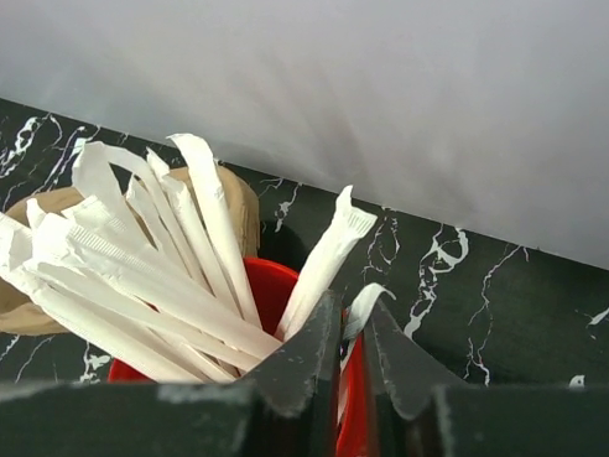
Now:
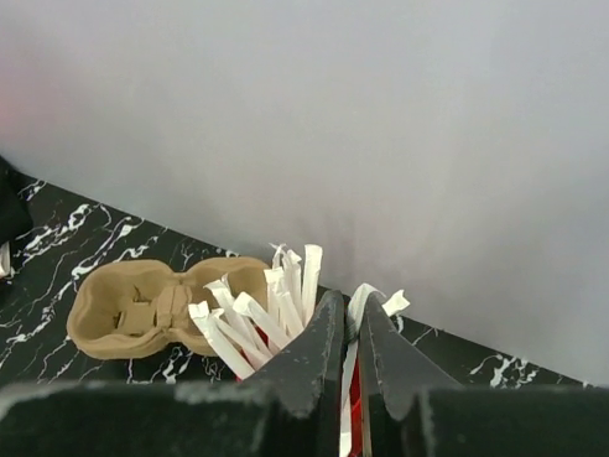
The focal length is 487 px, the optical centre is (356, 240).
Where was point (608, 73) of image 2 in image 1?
out of view
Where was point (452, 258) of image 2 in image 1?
[541, 120]
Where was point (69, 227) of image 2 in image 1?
[17, 150]
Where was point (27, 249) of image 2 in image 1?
out of view
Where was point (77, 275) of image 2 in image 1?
hidden
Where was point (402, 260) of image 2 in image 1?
[442, 138]
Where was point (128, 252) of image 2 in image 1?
hidden
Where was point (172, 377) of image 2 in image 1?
hidden
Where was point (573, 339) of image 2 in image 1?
out of view
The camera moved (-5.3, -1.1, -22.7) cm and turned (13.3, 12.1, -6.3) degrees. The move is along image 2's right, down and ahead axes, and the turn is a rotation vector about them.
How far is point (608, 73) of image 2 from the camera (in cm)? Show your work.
In image 1: out of view, so can't triangulate
Estimated depth ≈ 25.4 cm
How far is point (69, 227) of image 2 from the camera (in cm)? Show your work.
In image 1: (17, 150)
Lens distortion: small
Corrected for the turn = (17, 150) rotated by (-13.3, -12.1, 6.3) degrees = (-143, 209)
Shift in x = -143 - 69 = -212 px
Pixels from centre = -143 - 356 = -499 px
Depth = (focal length × move right - pixels from centre × move ahead) / shift = (487 × (-5.3) - (-499) × (-22.7)) / (-212) = (-2581.1 - 11327.3) / (-212) = -13908.4 / (-212) = 65.6 cm
